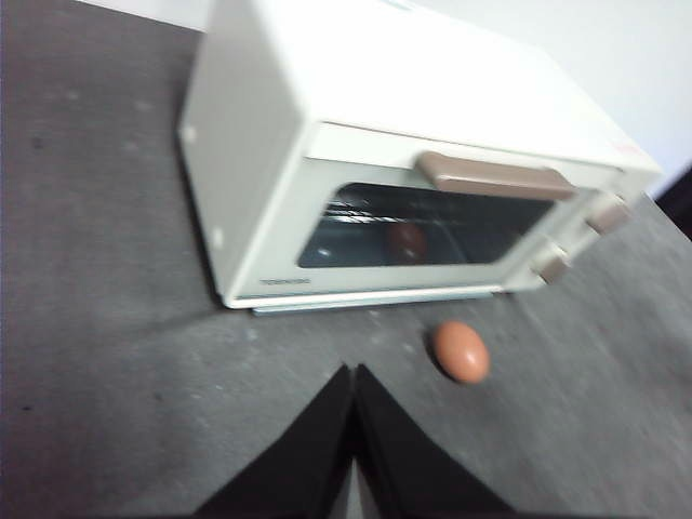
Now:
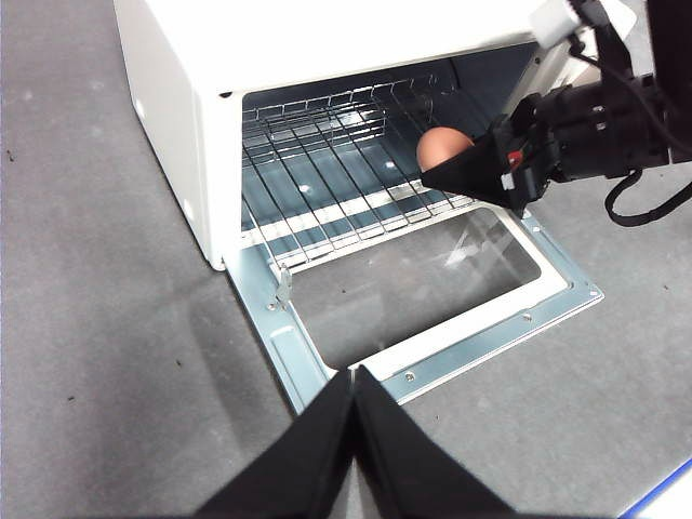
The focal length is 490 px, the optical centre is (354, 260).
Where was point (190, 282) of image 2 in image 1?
[189, 314]
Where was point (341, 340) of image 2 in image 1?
hidden
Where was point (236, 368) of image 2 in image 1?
[218, 417]
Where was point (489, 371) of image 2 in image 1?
hidden
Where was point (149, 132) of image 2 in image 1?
[190, 157]
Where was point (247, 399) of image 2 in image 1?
[222, 456]
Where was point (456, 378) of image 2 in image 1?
hidden
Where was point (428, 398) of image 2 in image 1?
hidden
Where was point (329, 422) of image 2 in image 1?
on the gripper
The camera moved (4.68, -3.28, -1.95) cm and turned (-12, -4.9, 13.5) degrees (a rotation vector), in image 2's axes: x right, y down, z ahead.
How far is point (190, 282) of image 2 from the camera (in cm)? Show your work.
In image 1: (189, 314)
Lens distortion: small
Without the rotation = (189, 314) rotated by (12, 4.9, -13.5) degrees = (240, 243)
Shift in x = 240 - 190 = 50 px
Pixels from centre = 240 - 354 = -114 px
Depth = (focal length * move right - pixels from centre * move ahead) / shift = (490 * 4.68 - (-114) * (-1.95)) / 50 = (2293.2 - 222.3) / 50 = 2070.9 / 50 = 41.4 cm
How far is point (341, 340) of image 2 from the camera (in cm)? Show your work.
In image 1: hidden, so can't triangulate
Estimated depth: about 41.1 cm
